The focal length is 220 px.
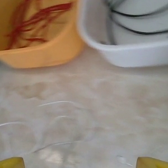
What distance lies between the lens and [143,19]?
302 mm

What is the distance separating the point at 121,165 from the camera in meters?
0.236

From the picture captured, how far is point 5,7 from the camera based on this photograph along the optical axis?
1.233 feet

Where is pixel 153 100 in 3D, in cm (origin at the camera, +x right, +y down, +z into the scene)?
(7.9, 1.9, 25.4)

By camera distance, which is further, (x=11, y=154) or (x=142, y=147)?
(x=11, y=154)

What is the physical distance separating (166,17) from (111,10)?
79mm

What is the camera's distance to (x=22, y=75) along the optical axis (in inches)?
13.54

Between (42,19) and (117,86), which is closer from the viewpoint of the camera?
(117,86)

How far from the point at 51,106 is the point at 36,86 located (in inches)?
1.73

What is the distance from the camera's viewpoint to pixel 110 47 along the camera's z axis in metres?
0.225

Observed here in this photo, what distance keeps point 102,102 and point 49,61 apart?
93mm

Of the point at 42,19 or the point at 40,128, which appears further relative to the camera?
the point at 42,19

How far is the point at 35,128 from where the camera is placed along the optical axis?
0.968 ft

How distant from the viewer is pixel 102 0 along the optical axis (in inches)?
12.95

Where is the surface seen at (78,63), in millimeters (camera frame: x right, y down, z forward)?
(-8, -30, 314)

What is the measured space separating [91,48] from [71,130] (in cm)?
12.0

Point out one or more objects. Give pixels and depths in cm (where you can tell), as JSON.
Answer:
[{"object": "red cables", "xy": [37, 10]}, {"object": "loose white cables", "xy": [55, 144]}, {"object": "white plastic tub", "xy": [163, 52], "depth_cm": 22.1}, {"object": "orange plastic tub", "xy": [34, 52], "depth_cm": 27.2}]

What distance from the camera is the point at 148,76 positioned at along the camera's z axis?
0.268 meters
